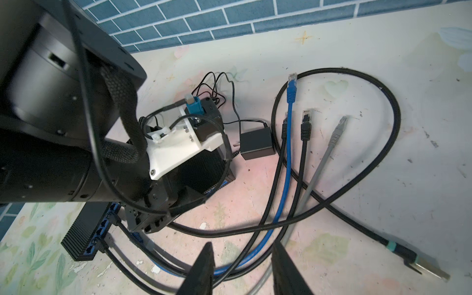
The fingertips would come level with the USB plug near (x=431, y=270) after a forward move of 1.1 in.
To center the USB plug near (x=431, y=270) on the tool axis, the gripper moves 7.0 in right and 2.8 in down.
To center on the black power adapter near (x=256, y=142), the arm must translate right.
